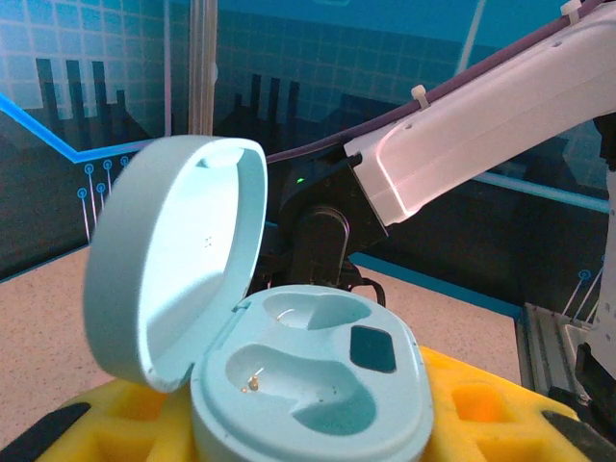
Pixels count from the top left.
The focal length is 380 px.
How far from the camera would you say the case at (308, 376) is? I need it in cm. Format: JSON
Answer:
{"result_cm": 6.2}
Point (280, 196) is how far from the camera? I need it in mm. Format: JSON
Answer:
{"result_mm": 820}
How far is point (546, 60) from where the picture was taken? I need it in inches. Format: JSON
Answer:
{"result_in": 8.2}
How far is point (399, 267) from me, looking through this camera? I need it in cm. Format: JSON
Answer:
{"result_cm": 75.8}
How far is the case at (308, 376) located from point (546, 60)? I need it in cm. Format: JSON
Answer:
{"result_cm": 23.3}
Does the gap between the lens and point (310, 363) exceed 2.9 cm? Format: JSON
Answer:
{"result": true}
